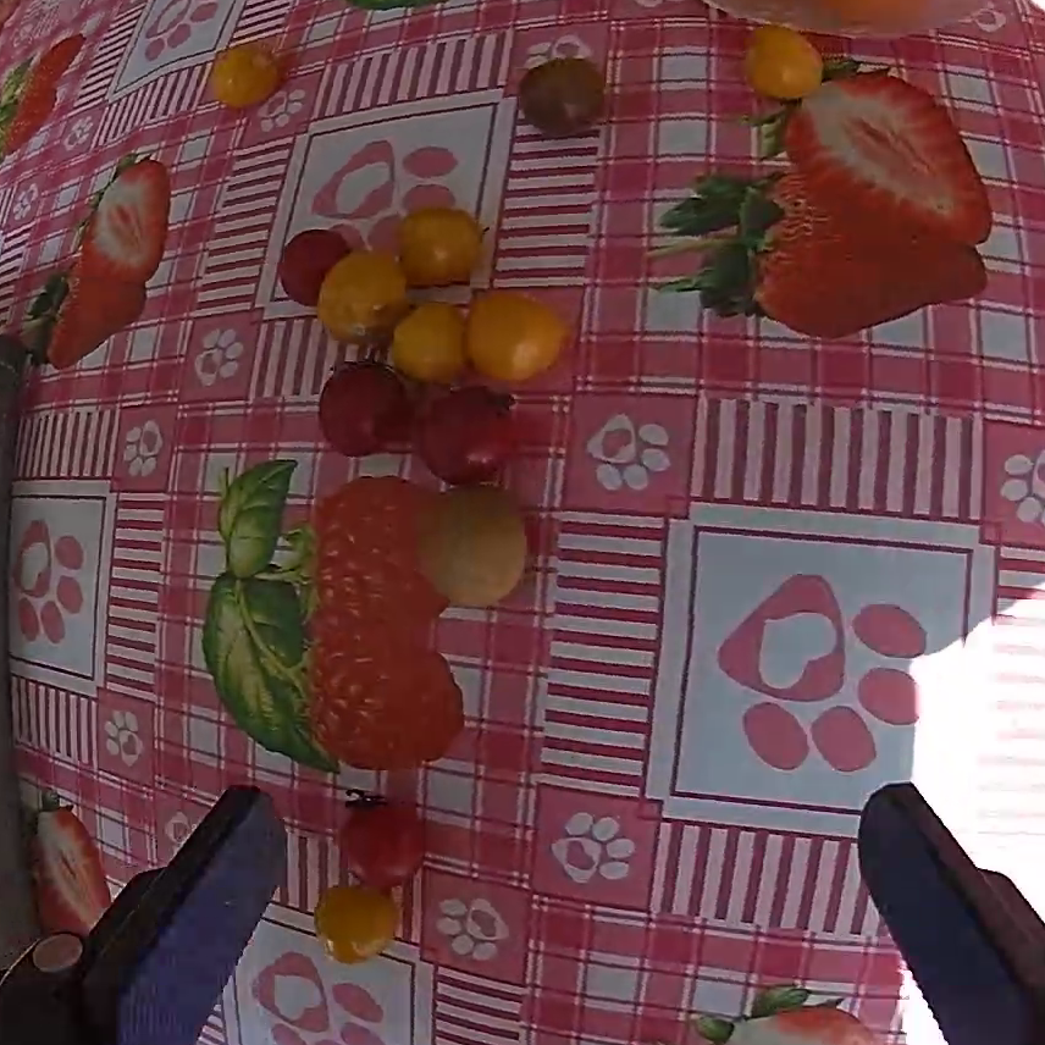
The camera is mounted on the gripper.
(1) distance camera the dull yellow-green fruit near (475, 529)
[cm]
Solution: I'd say 16.0 cm.
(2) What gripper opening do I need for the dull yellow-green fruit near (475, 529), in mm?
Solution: Just about 24 mm.
